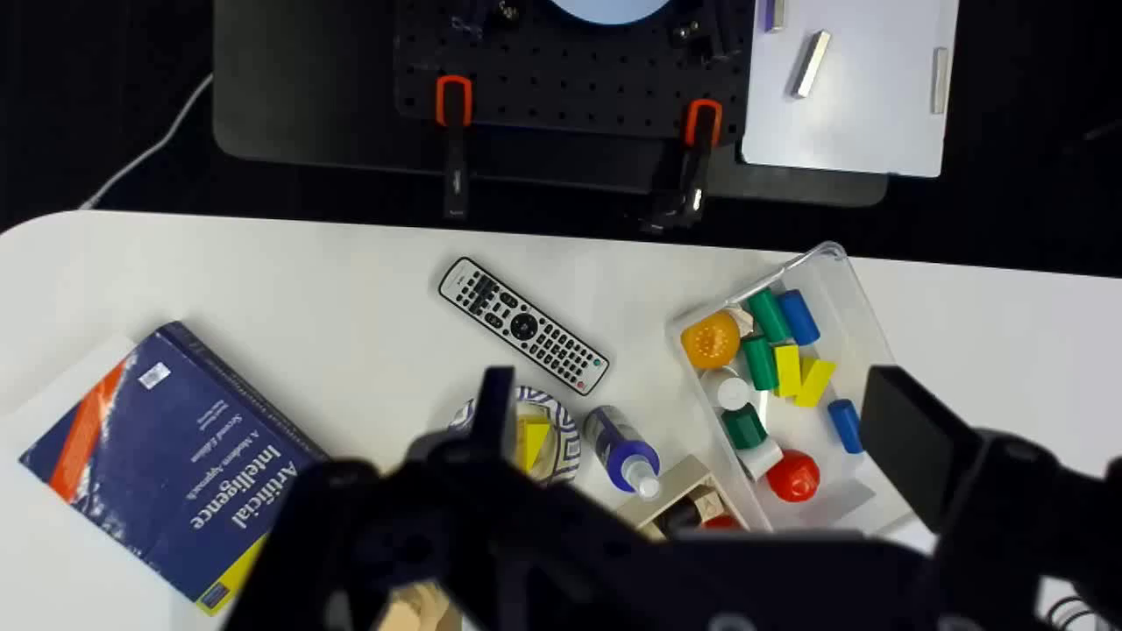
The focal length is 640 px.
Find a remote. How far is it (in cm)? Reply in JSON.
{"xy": [473, 290], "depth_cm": 70.1}
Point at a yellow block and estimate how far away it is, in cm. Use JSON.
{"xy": [816, 366], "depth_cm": 78.1}
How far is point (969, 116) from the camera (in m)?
1.621
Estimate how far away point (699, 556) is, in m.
0.090
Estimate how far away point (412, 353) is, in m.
0.710
